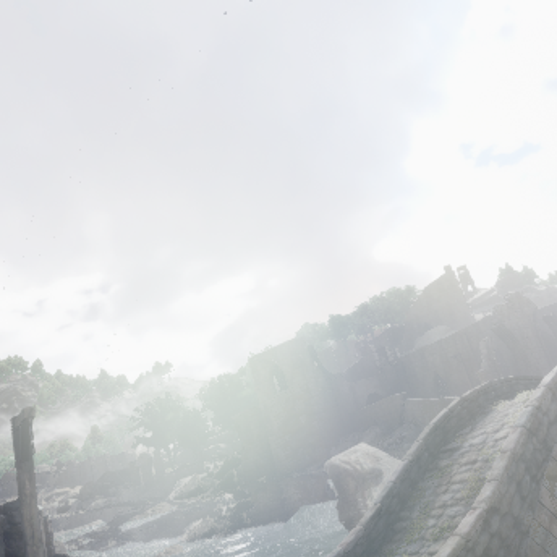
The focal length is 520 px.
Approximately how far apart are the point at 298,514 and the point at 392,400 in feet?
52.5

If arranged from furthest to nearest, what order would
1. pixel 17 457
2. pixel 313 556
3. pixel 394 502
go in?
1. pixel 313 556
2. pixel 394 502
3. pixel 17 457

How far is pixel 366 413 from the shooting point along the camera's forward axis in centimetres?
4722

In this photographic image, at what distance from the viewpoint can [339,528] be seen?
2917cm

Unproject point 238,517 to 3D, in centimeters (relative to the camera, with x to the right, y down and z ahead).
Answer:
(-278, 1924, 4320)

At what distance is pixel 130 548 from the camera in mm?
42344

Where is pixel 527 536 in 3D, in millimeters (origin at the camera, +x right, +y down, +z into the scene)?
(4716, 4847, 9389)

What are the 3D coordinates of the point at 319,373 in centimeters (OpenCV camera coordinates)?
(449, 933, 5128)

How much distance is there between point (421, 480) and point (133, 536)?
138ft

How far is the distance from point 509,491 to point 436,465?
3.92m

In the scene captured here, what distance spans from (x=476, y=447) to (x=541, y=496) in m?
2.82

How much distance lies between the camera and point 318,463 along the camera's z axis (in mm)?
46454

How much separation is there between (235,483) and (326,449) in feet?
41.0

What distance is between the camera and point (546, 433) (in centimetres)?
1070

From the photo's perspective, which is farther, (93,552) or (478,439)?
(93,552)

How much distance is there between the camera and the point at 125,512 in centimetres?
6754

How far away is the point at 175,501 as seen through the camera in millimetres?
57103

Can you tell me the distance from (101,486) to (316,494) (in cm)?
5467

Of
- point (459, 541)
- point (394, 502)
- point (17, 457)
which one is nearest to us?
point (459, 541)

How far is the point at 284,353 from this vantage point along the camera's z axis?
167 feet

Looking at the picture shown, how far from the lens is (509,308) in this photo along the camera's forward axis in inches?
1426

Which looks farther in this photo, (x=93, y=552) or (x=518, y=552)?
(x=93, y=552)

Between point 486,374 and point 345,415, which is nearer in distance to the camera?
point 486,374
